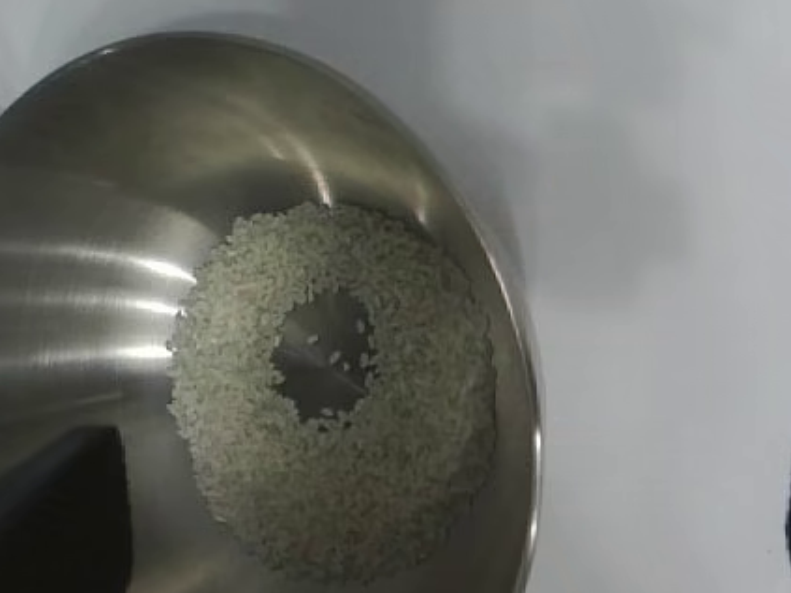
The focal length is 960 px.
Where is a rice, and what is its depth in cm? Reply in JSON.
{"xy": [358, 500], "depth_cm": 30.1}
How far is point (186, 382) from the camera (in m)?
0.326
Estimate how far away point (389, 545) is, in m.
0.292
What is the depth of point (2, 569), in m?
0.091
